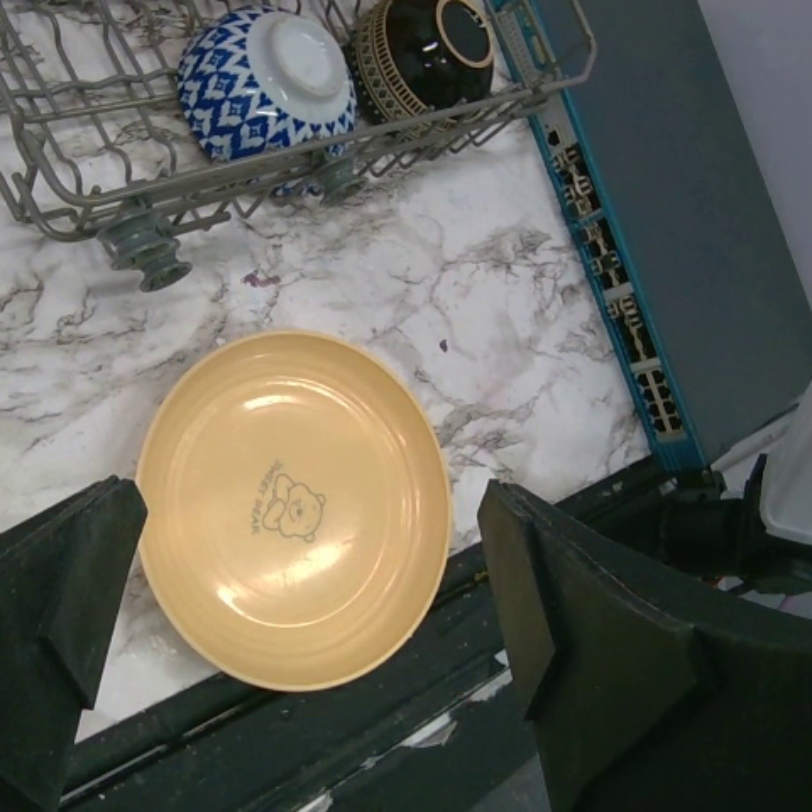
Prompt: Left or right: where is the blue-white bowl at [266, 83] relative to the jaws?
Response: Left.

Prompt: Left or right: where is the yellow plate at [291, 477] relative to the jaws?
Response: Left.

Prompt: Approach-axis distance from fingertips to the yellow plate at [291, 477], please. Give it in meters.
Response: Roughly 0.143m.

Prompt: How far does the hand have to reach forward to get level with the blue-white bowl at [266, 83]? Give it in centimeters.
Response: Roughly 29.8cm.

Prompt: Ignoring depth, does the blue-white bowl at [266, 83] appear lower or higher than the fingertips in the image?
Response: Higher.

